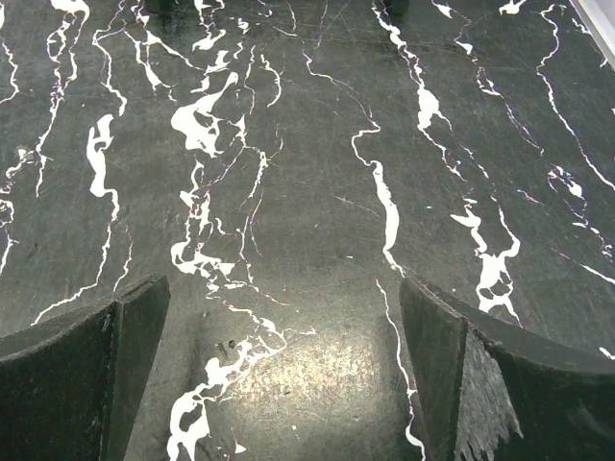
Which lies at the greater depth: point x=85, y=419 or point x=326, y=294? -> Point x=326, y=294.
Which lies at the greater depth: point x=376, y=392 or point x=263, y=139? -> Point x=263, y=139.
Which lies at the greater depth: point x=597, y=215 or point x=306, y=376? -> Point x=597, y=215.
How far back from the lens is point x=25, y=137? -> 22.3 cm.
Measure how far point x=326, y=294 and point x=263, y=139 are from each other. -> 9.0 cm.
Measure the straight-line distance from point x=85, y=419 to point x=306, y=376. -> 9.3 cm.
